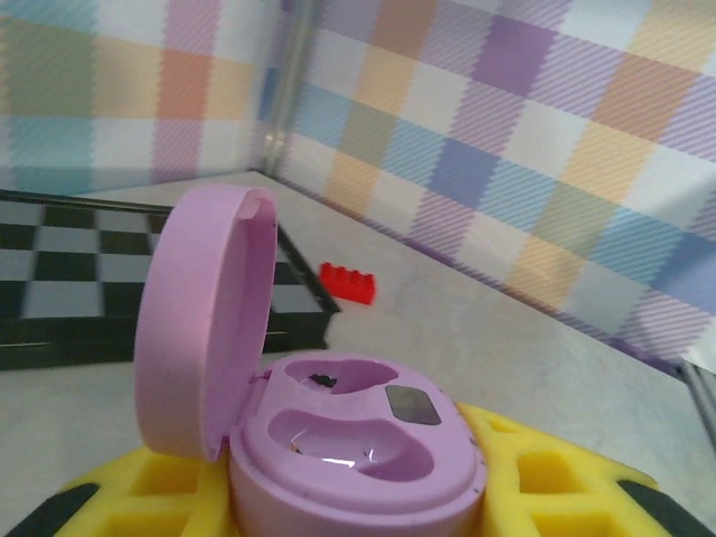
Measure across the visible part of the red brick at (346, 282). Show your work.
True span ≈ 3.4 cm
Edge pixels: (342, 299), (350, 269)
Span in the image = √((350 - 342)² + (299 - 269)²) = 31 px
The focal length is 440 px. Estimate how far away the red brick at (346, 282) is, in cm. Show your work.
Distance = focal length × true span / span in the image = 440 × 3.4 / 31 = 48.3 cm
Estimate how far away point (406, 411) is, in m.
0.08
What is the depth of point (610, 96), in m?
0.58
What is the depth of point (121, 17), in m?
0.48
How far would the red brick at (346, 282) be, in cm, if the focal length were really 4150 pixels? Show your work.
Distance = focal length × true span / span in the image = 4150 × 3.4 / 31 = 455.2 cm
